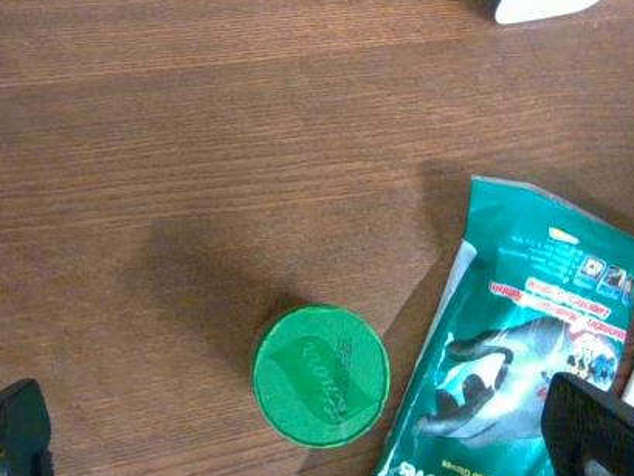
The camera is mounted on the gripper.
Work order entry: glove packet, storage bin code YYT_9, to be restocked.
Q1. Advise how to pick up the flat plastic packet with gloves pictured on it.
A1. Pinch it gently by an edge and lift slowly, since the packaging is thin and flexible.

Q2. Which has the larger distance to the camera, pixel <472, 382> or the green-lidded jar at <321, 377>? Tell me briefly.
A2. That's pixel <472, 382>.

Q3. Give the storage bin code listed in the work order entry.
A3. YYT_9

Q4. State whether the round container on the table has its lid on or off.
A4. Lid on

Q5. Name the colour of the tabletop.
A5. The tabletop is brown.

